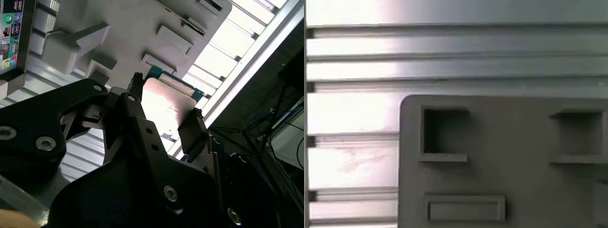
> Distance from camera to pixel (512, 130): does it exceed 100mm?
Yep
> the depth at pixel (316, 60)? In millimetres, please. Reply in plain English.
Approximately 340mm.
> Say how far pixel (563, 71) is from pixel (518, 148). In millimetres, please. Reply in plain English.
They're about 68mm apart.
> Please report the distance between the lens and pixel (434, 88). In millimetres, please. Reply in plain English.
It's roughly 341mm from the lens.
> Pixel (316, 60) to pixel (512, 130), how far? In millimetres, please. Reply in plain English.
Straight line: 153mm.
> How far does the camera sit from pixel (563, 71)? In millimetres, please. Reply in plain English.
I'd estimate 343mm.
> Pixel (518, 148) is how far from the camera? In millimetres, please. Reply in plain English.
I'd say 331mm.
